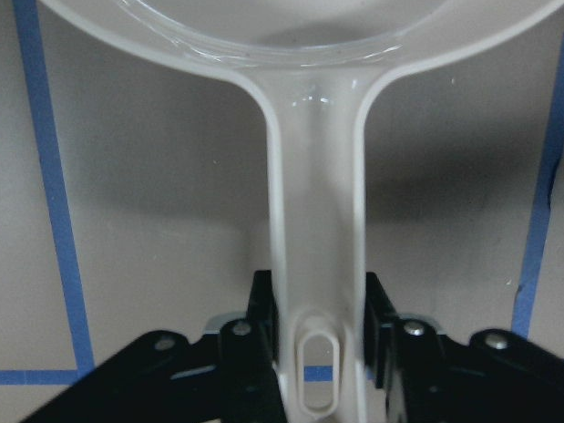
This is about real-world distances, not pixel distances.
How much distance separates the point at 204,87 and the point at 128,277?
0.104 m

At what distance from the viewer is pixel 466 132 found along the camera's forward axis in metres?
0.206

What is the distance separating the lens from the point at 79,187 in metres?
0.208

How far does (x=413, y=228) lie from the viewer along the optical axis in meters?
0.215

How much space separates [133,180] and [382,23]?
0.446 feet

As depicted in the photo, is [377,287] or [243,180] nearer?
[377,287]

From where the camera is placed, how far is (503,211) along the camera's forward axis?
214 millimetres

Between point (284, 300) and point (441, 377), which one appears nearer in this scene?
point (441, 377)

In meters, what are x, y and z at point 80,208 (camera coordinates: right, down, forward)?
(-0.100, -0.002, 0.210)

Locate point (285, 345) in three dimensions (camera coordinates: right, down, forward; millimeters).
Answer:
(1, 45, 144)

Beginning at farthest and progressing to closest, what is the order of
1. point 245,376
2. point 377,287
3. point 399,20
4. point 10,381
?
point 10,381, point 399,20, point 377,287, point 245,376

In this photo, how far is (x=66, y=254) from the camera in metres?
0.215

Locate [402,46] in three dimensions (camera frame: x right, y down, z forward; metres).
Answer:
(0.049, -0.067, 0.172)

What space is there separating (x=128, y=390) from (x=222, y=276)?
5.11 inches

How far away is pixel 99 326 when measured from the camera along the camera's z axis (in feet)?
0.731

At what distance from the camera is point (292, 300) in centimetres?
14.7

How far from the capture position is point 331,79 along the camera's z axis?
0.143 meters

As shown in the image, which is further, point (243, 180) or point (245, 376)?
point (243, 180)

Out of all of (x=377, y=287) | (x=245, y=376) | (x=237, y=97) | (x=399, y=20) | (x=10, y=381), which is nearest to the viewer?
(x=245, y=376)

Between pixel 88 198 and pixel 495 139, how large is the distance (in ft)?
0.666

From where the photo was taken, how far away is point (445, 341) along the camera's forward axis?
10.7cm

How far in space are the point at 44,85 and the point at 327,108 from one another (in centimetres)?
14.0
